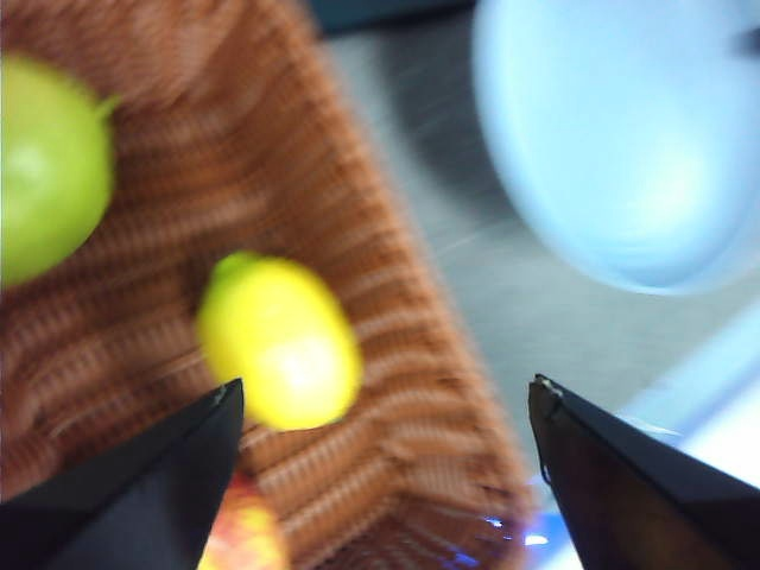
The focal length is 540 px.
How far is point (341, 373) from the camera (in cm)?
21.5
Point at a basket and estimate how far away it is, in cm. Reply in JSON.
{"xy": [244, 154], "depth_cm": 26.4}
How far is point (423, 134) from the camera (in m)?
0.317
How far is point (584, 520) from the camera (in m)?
0.106
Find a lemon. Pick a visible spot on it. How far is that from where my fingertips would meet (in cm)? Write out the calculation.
Where the fingertips would meet: at (388, 394), depth ≈ 13.3 cm
Lemon: at (276, 331), depth ≈ 20.6 cm
Forward = object depth − fingertip depth = 20.6 − 13.3 = 7.3 cm
Right of the fingertips ≈ -4.3 cm
Down from the fingertips ≈ -0.9 cm
Straight-line distance = √(forward² + right² + down²) = √(7.3² + (-4.3)² + (-0.9)²) = 8.5 cm
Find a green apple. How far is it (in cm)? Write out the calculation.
Pixel: (56, 133)
Opposite edges: (56, 264), (57, 70)
Size in pixels = √((57 − 56)² + (264 − 70)²) = 194 px
True size ≈ 6.7 cm
Depth = focal length × true size / size in pixels = 540 × 6.7 / 194 = 18.6 cm
